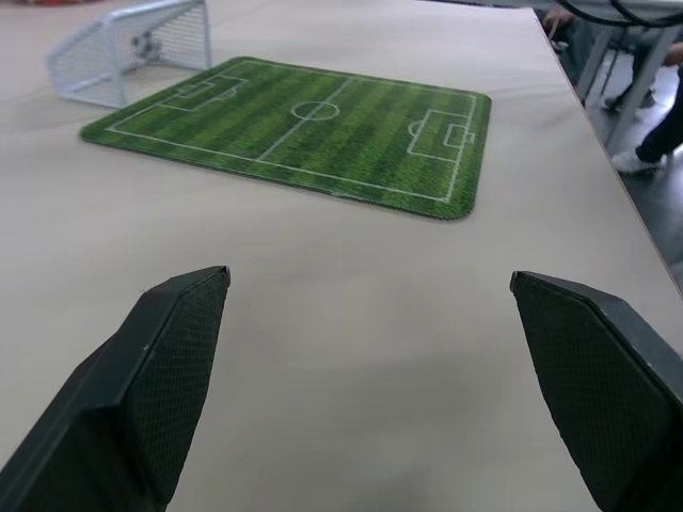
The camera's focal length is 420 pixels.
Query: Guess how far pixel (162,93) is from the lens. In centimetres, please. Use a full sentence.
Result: In this image, the depth of pixel (162,93) is roughly 29.3 centimetres.
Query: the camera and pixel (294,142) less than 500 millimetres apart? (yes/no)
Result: Yes.
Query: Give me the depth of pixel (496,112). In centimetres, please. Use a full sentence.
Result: The depth of pixel (496,112) is 30.9 centimetres.
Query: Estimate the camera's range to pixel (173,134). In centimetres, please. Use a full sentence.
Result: The camera is separated from pixel (173,134) by 24.2 centimetres.
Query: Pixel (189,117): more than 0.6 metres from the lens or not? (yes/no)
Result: No.
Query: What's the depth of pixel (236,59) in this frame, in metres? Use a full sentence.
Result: The range from the camera to pixel (236,59) is 0.368 metres.
